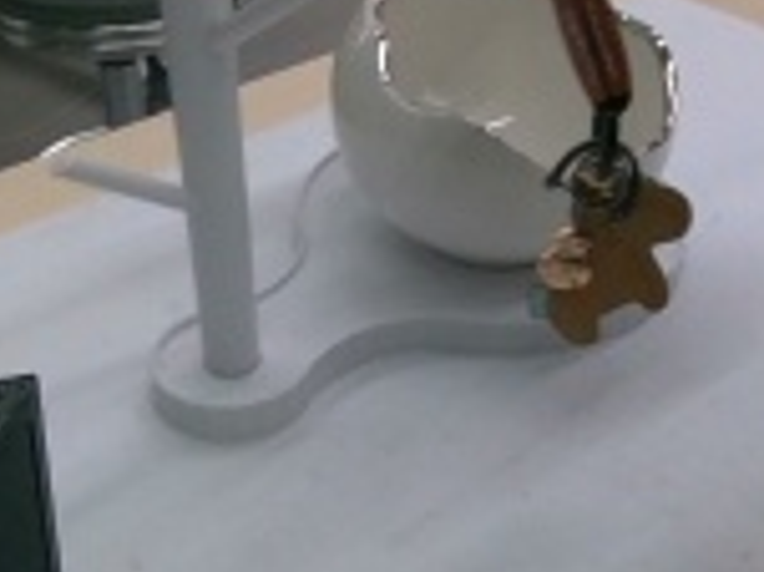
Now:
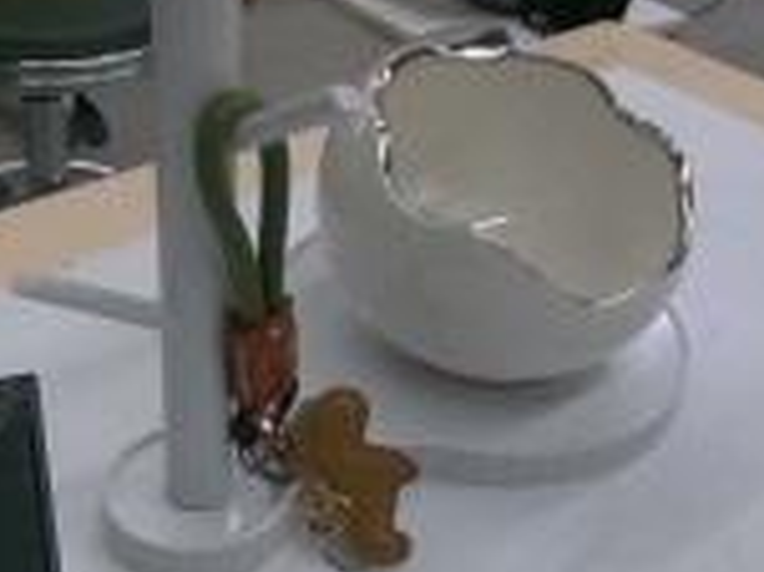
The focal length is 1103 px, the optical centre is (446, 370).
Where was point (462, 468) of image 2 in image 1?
[470, 338]
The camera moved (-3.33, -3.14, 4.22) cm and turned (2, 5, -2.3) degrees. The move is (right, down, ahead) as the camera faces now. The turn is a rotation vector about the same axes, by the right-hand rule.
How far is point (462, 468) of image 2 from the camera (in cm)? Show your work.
Match in image 1: (470, 338)
Lens distortion: small
Corrected for the turn = (470, 338) rotated by (-2, -5, 2.3) degrees = (374, 376)
Parallax in y = 376 - 468 = -92 px
Pixels from centre = 376 - 370 = 6 px
Depth = (focal length * move down - pixels from centre * move ahead) / parallax = (1103 * (-3.14) - 6 * 4.22) / (-92) = (-3463.42 - 25.32) / (-92) = -3488.74 / (-92) = 37.9 cm
